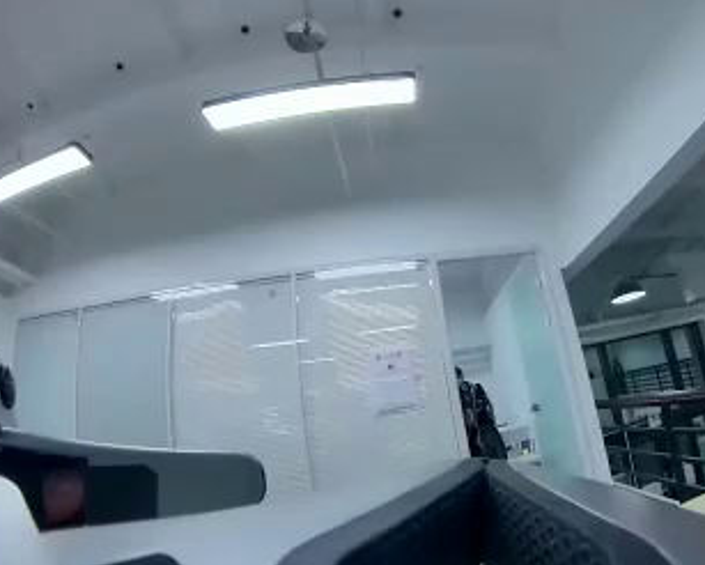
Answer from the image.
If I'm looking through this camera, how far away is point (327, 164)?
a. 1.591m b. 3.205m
b
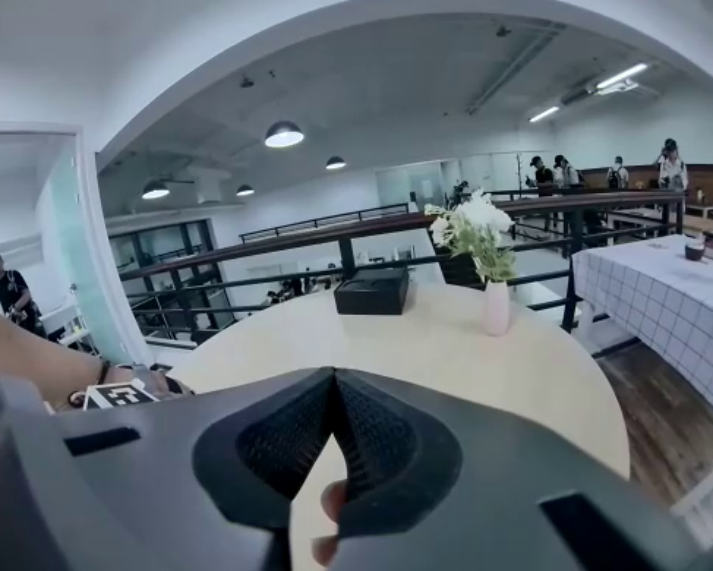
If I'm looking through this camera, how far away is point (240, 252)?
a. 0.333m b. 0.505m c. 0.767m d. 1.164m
d
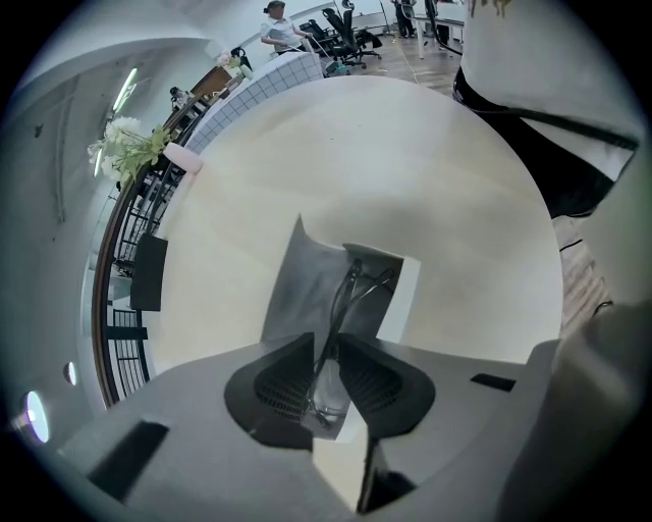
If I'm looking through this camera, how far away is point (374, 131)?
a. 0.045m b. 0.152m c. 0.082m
b
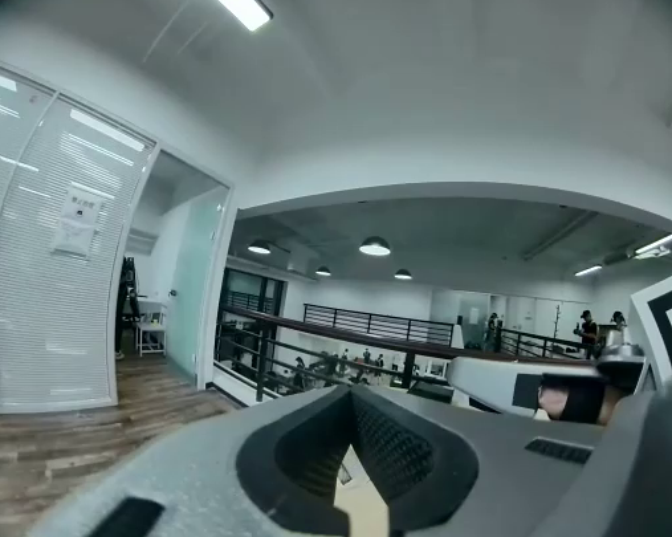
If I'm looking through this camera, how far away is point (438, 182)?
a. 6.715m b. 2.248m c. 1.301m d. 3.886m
c
